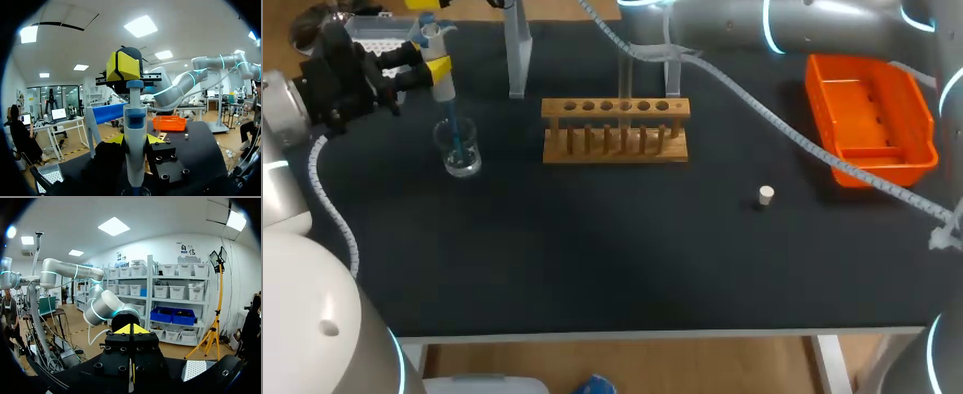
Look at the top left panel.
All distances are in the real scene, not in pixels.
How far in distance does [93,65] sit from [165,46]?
2960 millimetres

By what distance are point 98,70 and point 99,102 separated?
1.884 m

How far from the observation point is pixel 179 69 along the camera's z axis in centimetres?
437.2

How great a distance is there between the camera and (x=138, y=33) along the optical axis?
1.599 meters

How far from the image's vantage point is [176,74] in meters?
4.783

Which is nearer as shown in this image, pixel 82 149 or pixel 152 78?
pixel 152 78

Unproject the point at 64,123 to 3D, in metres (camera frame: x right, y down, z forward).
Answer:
(-1.299, 0.383, 1.170)

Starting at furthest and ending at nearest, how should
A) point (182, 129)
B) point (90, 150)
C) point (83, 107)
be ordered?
point (83, 107), point (182, 129), point (90, 150)

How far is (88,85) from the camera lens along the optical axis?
443.2 centimetres

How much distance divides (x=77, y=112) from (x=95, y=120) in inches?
233.91

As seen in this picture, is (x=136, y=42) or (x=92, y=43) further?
(x=136, y=42)

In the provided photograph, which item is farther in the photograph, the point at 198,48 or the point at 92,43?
the point at 198,48

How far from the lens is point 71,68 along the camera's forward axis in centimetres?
291.2

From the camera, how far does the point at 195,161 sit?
0.787ft

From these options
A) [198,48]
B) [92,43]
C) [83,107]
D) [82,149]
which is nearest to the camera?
[82,149]

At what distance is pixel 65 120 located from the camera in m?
1.285

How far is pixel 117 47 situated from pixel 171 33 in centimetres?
164.8

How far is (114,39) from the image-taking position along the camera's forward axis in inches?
71.37

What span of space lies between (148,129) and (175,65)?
422.8 cm

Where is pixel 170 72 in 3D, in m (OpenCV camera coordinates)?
(2.271, -1.912, 4.929)

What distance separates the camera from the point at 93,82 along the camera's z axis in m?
4.661

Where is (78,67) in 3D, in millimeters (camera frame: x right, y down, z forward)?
(-2458, -1487, 2957)

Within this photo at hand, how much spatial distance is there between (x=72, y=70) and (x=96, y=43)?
91.41 inches
